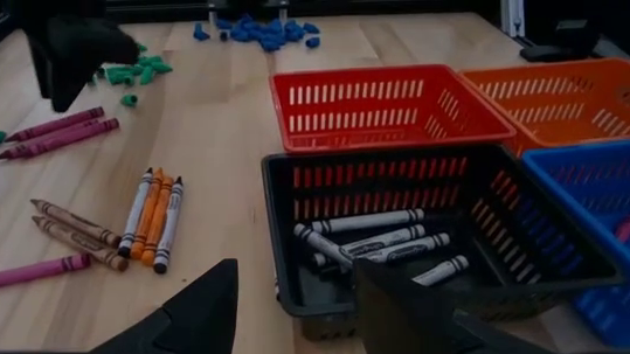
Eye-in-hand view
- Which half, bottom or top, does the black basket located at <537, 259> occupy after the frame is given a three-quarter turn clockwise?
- Top
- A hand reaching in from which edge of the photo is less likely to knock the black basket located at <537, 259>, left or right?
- Left
